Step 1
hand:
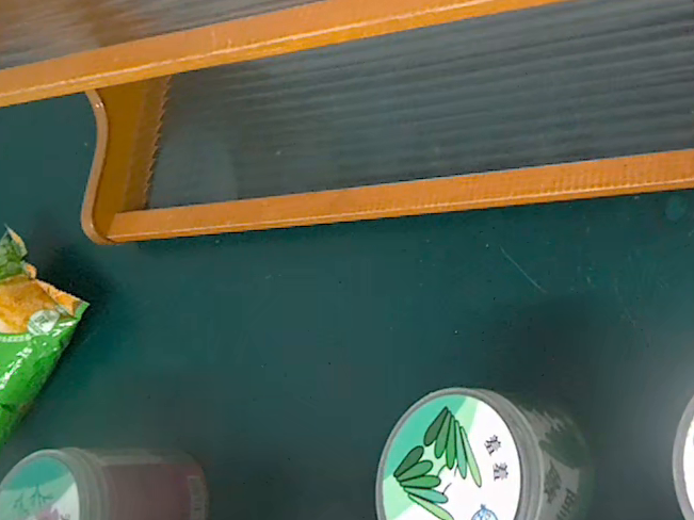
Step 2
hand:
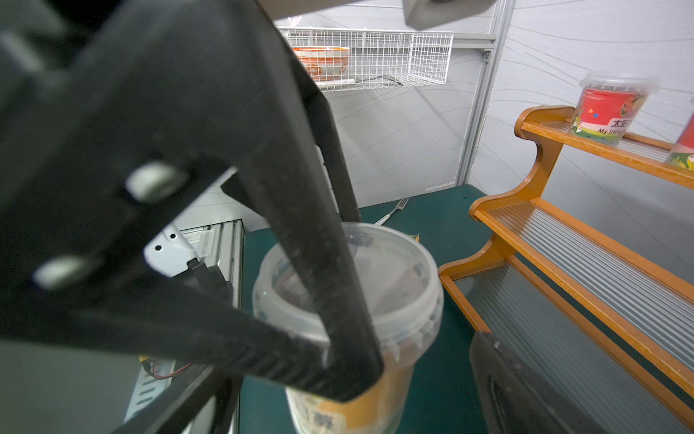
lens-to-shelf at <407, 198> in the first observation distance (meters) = 0.49
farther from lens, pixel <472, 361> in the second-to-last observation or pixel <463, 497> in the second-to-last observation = pixel <472, 361> in the second-to-last observation
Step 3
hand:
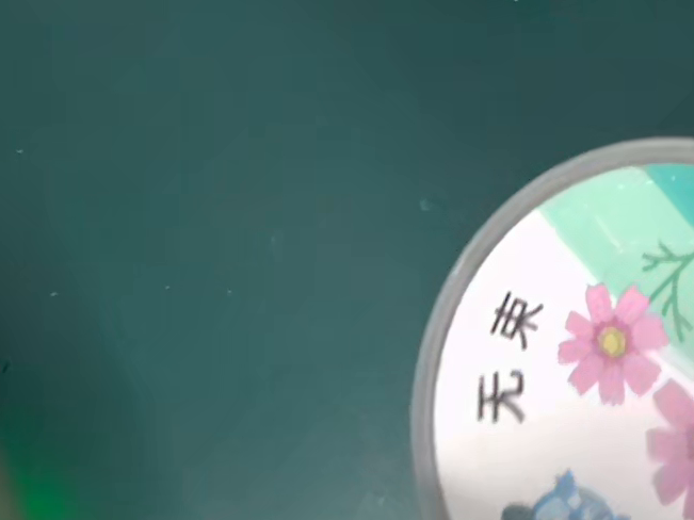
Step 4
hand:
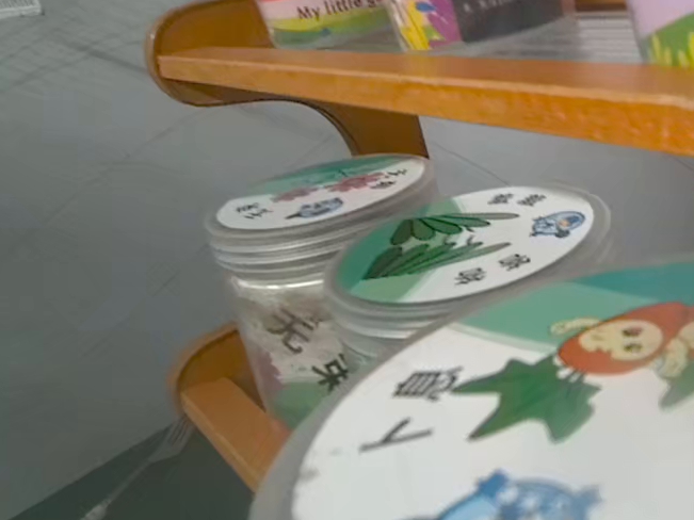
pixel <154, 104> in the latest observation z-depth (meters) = 0.70
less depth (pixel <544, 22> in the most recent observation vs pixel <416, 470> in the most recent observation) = pixel <416, 470> in the most recent observation
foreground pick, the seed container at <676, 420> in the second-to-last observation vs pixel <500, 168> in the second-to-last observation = seed container at <676, 420> in the second-to-last observation
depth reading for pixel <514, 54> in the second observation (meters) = 0.64
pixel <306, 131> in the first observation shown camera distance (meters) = 0.59
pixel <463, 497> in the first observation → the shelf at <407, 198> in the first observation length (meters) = 0.20
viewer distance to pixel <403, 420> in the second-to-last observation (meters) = 0.22
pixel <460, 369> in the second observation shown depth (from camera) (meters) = 0.37
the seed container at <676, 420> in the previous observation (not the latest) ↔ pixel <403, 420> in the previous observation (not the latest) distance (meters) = 0.12
